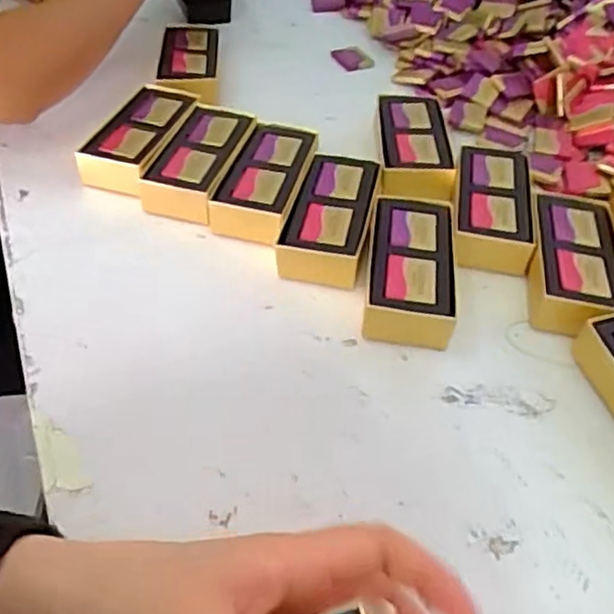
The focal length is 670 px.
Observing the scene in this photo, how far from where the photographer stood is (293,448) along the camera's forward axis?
0.380m

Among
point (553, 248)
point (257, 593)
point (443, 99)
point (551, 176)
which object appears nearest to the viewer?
point (257, 593)

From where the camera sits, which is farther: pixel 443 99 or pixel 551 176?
pixel 443 99

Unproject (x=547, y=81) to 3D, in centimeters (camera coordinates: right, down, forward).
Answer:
(23.0, -21.6, 63.2)

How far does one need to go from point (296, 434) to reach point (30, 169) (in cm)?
32.4

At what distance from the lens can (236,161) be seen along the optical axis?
50.9cm

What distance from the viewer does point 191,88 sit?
588 millimetres

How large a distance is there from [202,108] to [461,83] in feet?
0.856

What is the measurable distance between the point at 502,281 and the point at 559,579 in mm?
202

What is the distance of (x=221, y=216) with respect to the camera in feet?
1.595

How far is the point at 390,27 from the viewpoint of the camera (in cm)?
73.1

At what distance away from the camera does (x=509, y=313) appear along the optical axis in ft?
1.478

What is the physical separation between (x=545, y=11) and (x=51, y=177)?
568mm

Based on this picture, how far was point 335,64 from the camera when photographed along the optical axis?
2.300 feet

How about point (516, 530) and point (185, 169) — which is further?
point (185, 169)

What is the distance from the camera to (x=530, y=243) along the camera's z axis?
45.9 centimetres

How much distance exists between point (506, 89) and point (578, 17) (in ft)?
0.565

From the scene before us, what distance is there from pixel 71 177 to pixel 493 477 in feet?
1.269

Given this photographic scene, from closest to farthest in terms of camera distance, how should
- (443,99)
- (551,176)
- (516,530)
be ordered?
(516,530) → (551,176) → (443,99)

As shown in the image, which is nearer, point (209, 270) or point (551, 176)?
point (209, 270)

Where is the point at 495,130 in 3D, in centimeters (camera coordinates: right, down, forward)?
(17.2, -16.1, 60.4)

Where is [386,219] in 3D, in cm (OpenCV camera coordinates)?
(5.6, -6.2, 47.3)

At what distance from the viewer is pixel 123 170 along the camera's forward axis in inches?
20.12
